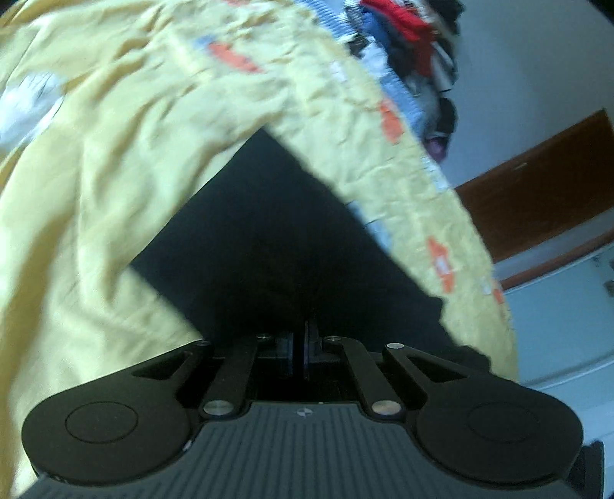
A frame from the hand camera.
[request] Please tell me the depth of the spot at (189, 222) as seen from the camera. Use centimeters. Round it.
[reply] 16 cm.
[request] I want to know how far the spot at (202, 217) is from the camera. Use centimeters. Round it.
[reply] 16 cm.
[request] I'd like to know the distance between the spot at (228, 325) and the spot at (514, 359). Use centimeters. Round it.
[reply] 87 cm.
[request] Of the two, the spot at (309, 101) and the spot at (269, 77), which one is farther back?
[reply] The spot at (309, 101).
